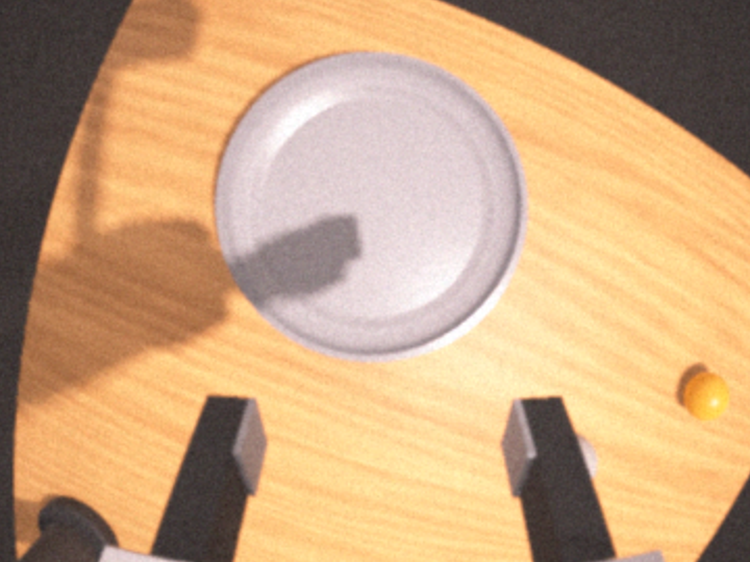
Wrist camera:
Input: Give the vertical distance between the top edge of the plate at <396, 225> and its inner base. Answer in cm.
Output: 2.0
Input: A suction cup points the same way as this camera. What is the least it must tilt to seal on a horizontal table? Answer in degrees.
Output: 7
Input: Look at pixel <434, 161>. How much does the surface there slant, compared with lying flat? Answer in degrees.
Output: 0
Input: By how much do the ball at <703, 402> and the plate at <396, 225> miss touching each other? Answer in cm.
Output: 20.1
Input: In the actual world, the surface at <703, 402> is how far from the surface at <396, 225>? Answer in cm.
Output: 29.1
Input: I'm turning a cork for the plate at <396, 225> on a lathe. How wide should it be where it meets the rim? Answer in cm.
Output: 19.6
